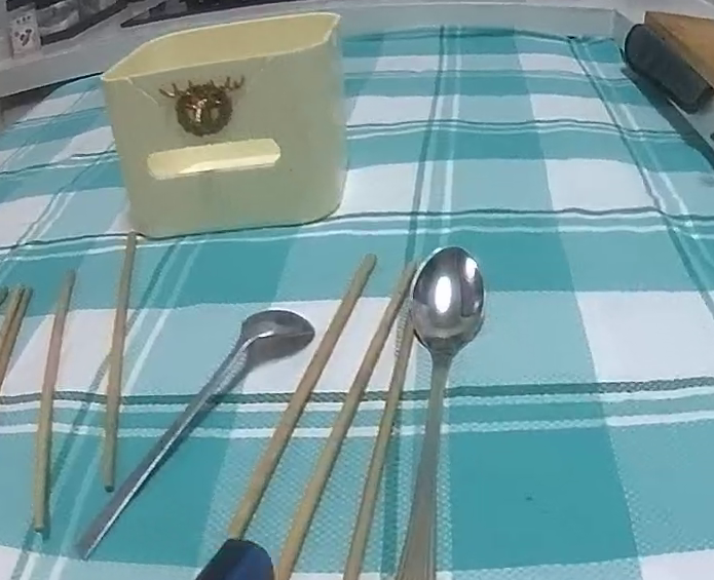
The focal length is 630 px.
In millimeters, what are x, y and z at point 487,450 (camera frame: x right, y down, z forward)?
(56, 70, 264)

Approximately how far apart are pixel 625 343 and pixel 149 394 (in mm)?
253

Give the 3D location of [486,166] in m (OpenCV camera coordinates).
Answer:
(0.099, -0.098, 0.488)

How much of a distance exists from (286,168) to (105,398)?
0.19m

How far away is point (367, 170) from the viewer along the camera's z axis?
0.50 meters

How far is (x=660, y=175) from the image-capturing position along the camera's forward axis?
0.47m

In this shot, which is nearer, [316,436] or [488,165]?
[316,436]

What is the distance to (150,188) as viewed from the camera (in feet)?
1.43

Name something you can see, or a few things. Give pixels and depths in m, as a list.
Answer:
- bench (646, 222): 0.404 m
- holder (235, 129): 0.405 m

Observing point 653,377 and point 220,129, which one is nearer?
point 653,377

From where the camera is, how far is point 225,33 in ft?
1.59

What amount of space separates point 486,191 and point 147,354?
26.3 cm

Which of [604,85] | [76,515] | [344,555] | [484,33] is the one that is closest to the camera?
[344,555]

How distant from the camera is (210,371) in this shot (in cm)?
33.1

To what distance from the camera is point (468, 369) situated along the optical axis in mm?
308

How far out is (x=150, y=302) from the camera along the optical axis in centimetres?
39.3

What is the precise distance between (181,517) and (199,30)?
388 millimetres

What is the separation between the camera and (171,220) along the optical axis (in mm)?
448
